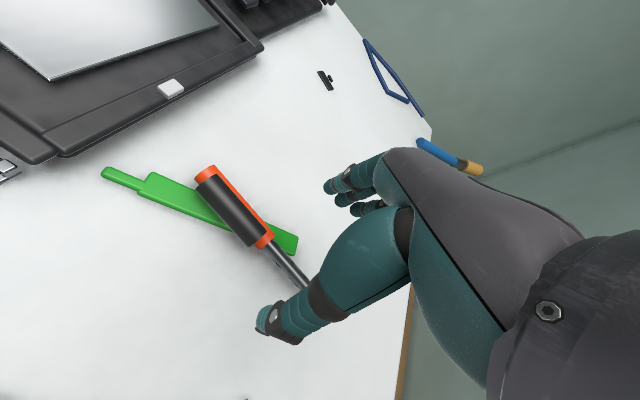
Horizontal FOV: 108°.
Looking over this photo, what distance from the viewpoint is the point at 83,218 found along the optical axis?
194 mm

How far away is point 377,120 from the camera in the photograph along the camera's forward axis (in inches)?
22.81

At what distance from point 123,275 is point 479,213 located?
255 millimetres

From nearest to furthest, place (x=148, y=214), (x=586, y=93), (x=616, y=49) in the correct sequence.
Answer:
(x=148, y=214) → (x=616, y=49) → (x=586, y=93)

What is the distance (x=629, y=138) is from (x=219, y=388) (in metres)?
2.249

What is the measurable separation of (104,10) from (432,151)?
723mm

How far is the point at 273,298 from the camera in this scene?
0.269m

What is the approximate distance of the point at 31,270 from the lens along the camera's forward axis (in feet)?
0.552

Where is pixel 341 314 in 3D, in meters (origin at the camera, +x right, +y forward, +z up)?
(0.009, 0.097, -0.047)

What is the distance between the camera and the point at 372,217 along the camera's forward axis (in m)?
0.086

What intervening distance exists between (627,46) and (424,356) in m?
1.962

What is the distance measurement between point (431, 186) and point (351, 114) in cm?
47.1

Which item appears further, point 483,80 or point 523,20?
point 483,80

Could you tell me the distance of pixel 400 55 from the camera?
5.240 feet

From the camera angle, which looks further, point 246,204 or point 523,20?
point 523,20

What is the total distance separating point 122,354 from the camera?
0.182 metres

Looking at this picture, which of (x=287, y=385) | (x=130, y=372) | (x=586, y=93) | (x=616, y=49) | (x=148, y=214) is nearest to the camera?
(x=130, y=372)

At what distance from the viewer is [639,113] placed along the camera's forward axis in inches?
53.37

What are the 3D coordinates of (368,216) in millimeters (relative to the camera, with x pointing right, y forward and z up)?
(18, 89, -6)

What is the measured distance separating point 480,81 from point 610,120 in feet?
2.565

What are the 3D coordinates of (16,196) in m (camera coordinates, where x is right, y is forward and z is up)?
(-0.228, 0.176, 0.003)

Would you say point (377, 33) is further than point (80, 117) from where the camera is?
Yes

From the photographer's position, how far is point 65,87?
200 millimetres
